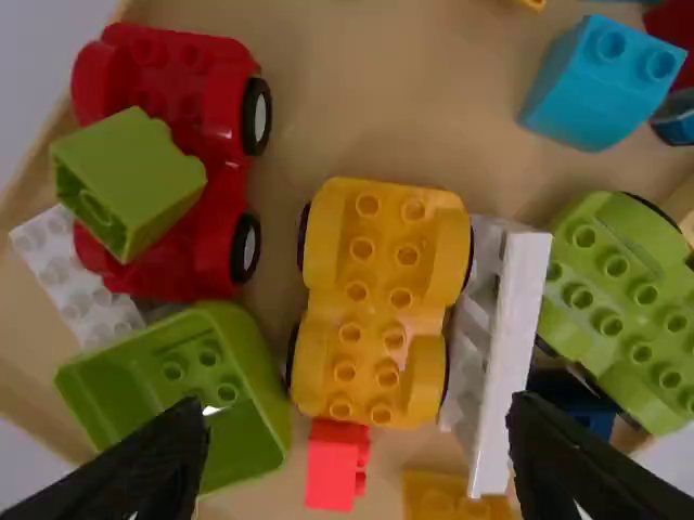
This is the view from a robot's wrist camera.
depth at the surface at (516, 446): 9cm
the surface at (283, 404) observed depth: 16cm
the surface at (104, 475) depth: 6cm
the surface at (227, 395) camera depth: 15cm
real distance the surface at (516, 446) to the surface at (145, 248): 13cm
